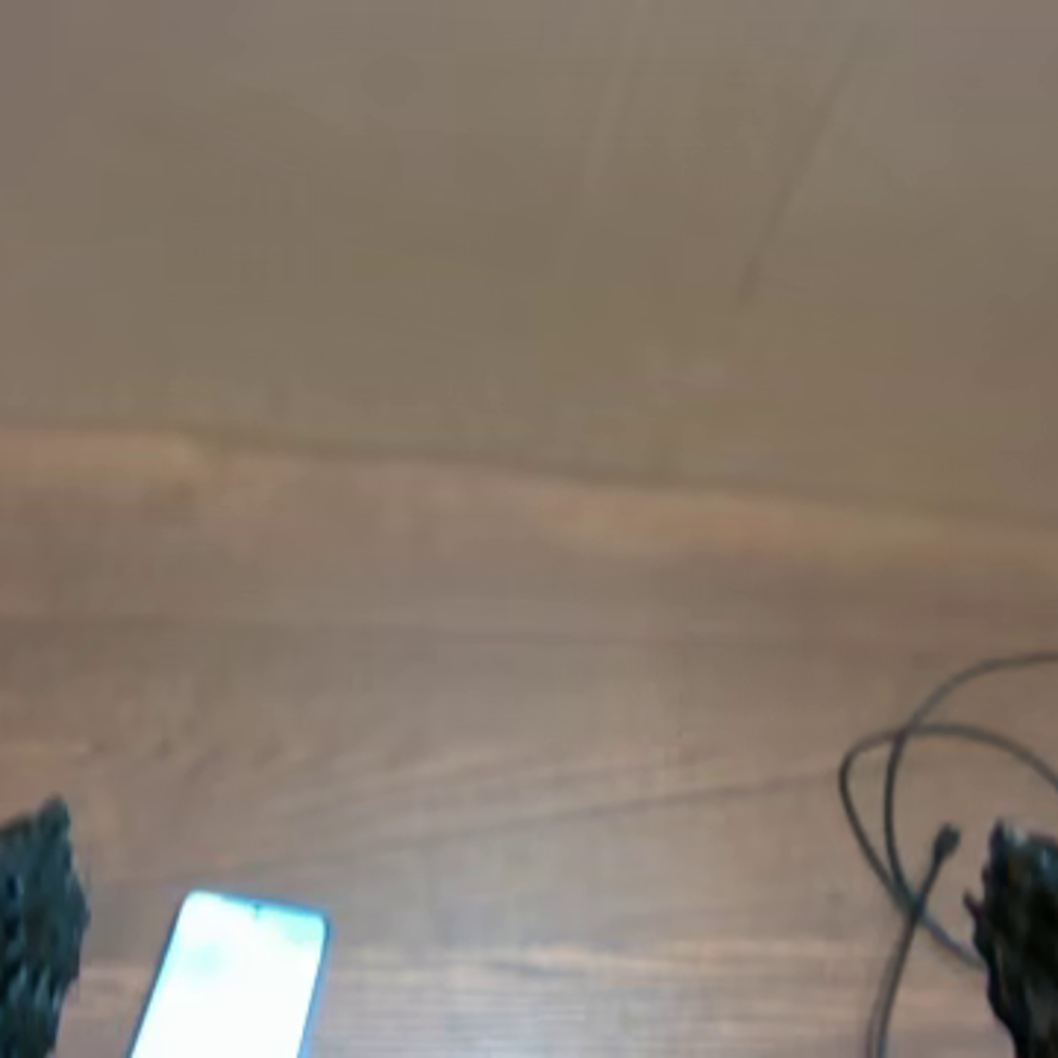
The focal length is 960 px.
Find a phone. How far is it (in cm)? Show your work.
Location: (248, 950)
Opposite edges: (159, 969), (314, 1003)
Apparent size = sqrt((314 - 159)**2 + (1003 - 969)**2) = 159 px
Physical size ~ 7.5 cm
Depth = focal length * physical size / apparent size = 960 * 7.5 / 159 = 45.3 cm
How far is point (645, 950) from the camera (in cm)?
52.2
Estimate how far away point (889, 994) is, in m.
0.539
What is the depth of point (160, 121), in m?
0.542
